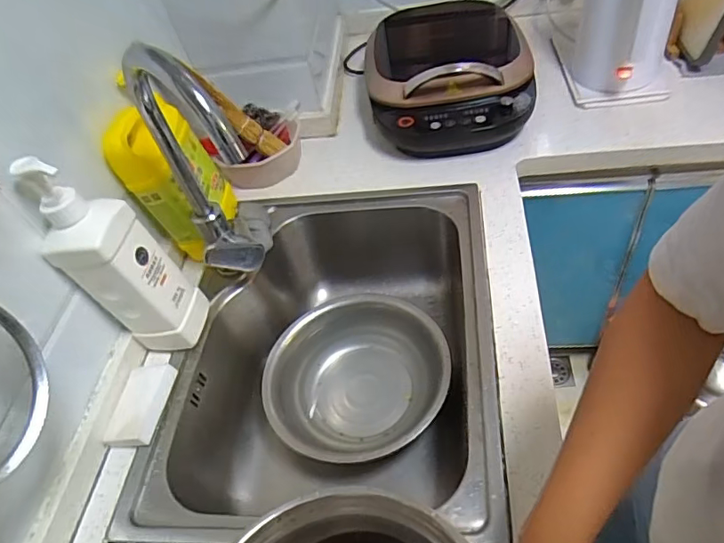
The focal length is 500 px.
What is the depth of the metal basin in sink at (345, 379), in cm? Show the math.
Edges: (261, 376), (452, 376)
Actual size ≈ 29.8 cm
Size in pixels = 452 - 261 = 191 px
Depth = focal length × actual size / size in pixels = 500 × 29.8 / 191 = 78.0 cm
